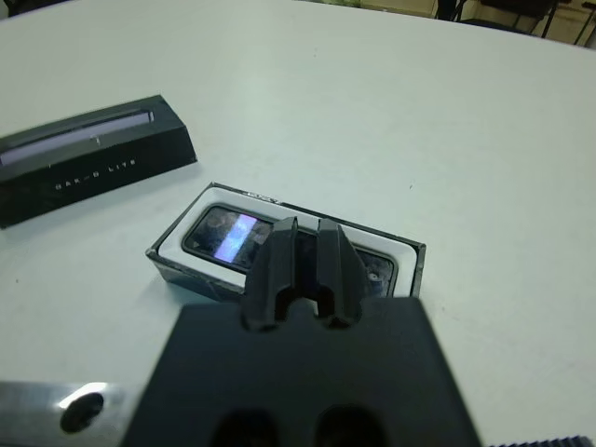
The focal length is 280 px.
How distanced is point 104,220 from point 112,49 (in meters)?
0.319

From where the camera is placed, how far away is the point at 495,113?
9.67 inches

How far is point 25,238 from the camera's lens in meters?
0.156

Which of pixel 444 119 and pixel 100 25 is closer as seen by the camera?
pixel 444 119

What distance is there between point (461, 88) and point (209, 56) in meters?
0.283

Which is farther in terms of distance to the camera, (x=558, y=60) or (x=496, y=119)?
(x=558, y=60)

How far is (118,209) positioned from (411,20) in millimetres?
483

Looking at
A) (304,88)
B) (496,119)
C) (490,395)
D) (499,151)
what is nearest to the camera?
(490,395)

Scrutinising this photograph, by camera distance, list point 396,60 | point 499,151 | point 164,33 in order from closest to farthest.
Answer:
point 499,151 < point 396,60 < point 164,33

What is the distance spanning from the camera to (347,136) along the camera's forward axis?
222 mm

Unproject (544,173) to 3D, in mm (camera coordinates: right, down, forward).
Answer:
(168, -47, 194)

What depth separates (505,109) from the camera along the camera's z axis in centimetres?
24.9

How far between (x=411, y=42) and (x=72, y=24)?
1.747ft

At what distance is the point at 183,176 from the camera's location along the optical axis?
19.2 centimetres

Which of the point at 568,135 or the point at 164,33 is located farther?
the point at 164,33

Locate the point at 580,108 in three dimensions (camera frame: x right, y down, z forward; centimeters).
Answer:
(26.2, -12.6, 25.6)

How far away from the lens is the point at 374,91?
270 mm

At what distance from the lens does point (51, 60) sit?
0.330 meters

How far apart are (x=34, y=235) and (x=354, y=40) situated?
0.393 m

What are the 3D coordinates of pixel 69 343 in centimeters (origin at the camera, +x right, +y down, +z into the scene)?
(-10.5, 4.6, 12.0)

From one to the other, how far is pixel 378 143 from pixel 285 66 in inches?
6.68

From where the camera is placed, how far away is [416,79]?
0.287 m

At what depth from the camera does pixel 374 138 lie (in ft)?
0.723
